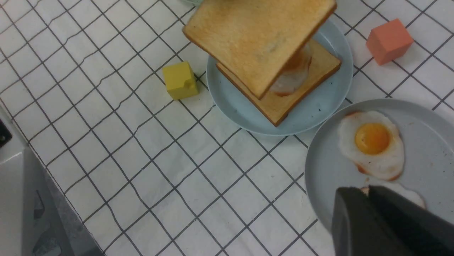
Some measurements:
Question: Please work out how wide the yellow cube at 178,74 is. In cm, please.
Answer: 3.8 centimeters

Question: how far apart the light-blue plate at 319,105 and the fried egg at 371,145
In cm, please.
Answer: 7.9 centimeters

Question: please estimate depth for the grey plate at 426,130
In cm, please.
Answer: 38.3 centimeters

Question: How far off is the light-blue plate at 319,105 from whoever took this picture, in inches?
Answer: 16.2 inches

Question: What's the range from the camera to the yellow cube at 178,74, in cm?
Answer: 41.5 centimeters

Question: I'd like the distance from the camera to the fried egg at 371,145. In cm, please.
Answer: 38.0 centimeters

